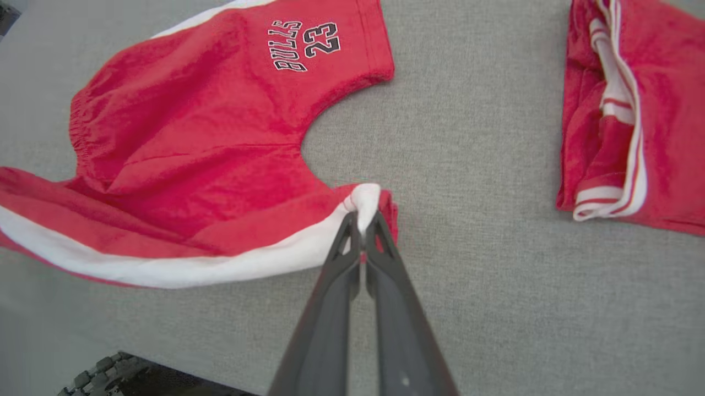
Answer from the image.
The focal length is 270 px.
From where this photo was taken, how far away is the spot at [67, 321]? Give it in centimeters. It's 23.9 cm away.
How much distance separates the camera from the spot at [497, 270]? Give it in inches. That's 6.9 in.
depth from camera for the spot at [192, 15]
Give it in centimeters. That's 28.5 cm.
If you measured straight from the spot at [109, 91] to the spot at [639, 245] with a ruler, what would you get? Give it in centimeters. They're about 44.2 cm apart.
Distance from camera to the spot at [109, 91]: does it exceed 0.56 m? No
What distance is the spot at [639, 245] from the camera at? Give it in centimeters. That's 16.4 cm.
